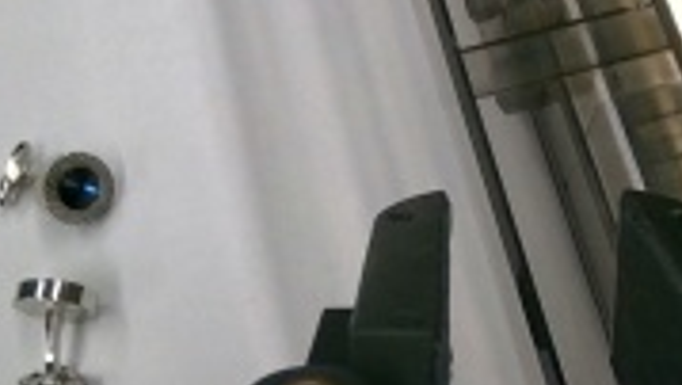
The point at (280, 276) has a depth from the camera of 0.21 m.
Looking through the camera, the point at (302, 154) is about 0.22 m away.
The range from the camera to the point at (352, 74) is 0.22 m.
The point at (341, 261) is at a depth of 0.21 m.
The camera sees the point at (222, 341) at a depth of 0.21 m.
